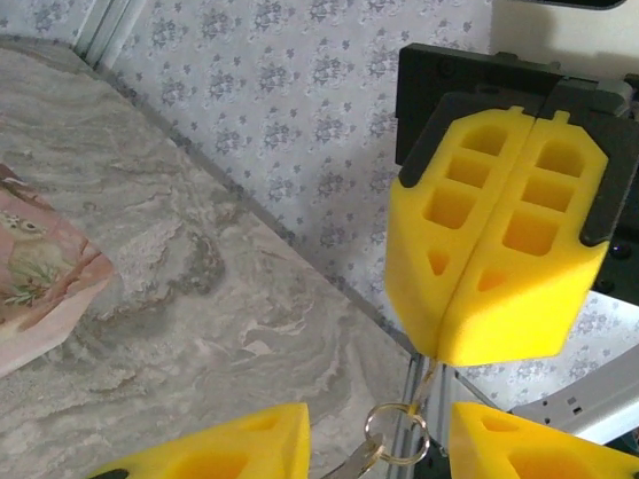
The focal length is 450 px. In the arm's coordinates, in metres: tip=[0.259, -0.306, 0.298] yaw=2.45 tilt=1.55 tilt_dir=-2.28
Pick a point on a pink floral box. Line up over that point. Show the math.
Pink floral box: at (54, 269)
Going straight down, the gripper lands: below the image
Error right in the image ≈ -0.125 m
Error up in the image ≈ 0.190 m
Image right, in the arm's axes = (cos(yaw), sin(yaw)) = (cos(2.45), sin(2.45)) = (-0.770, 0.638)
Image up, in the arm's axes = (-sin(yaw), cos(yaw)) = (-0.638, -0.770)
Move = error right × image right + error up × image up = -0.125 × (-0.770, 0.638) + 0.190 × (-0.638, -0.770) = (-0.025, -0.226) m
New position = tip + move = (0.259, -0.306) + (-0.025, -0.226) = (0.234, -0.532) m
Length of the move = √((-0.025)² + (-0.226)²) = 0.227 m
Lined up before moving (within 0.02 m)? 0.227 ≥ 0.02, so no
